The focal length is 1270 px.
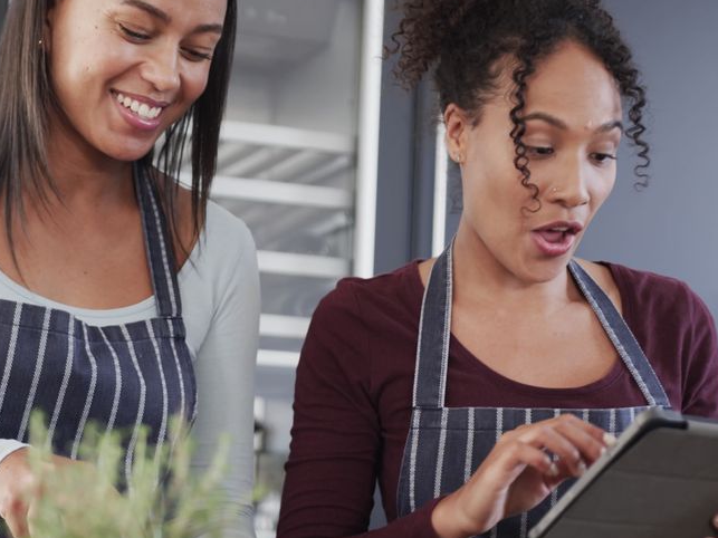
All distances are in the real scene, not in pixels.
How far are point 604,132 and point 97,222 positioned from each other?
0.63 meters

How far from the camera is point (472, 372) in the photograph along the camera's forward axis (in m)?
1.60

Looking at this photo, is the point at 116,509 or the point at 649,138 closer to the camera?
the point at 116,509

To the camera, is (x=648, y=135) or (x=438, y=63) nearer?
(x=438, y=63)

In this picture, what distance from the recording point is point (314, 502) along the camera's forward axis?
154cm

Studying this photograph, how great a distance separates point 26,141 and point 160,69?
0.20 metres

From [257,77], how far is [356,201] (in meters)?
0.36

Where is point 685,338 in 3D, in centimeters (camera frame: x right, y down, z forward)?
(42, 9, 167)

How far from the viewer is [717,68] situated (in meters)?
3.20

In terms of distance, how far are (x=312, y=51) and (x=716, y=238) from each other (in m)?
1.08

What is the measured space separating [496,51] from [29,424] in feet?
2.44

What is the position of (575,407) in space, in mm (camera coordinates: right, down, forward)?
(265, 170, 1580)

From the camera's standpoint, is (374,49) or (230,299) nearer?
(230,299)

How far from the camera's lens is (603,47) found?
163cm

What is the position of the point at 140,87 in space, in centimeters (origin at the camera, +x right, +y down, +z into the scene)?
(-25, -21, 145)

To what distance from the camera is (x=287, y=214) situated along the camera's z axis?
2.88 m

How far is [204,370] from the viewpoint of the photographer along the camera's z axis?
5.23 ft

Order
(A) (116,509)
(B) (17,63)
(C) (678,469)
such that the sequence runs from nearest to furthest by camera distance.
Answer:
(A) (116,509)
(C) (678,469)
(B) (17,63)

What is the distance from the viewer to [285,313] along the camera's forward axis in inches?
112

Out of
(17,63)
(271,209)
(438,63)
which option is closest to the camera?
(17,63)

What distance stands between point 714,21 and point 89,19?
2.14 m

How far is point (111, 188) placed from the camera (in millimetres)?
1609

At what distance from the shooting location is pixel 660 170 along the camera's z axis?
3.11 m
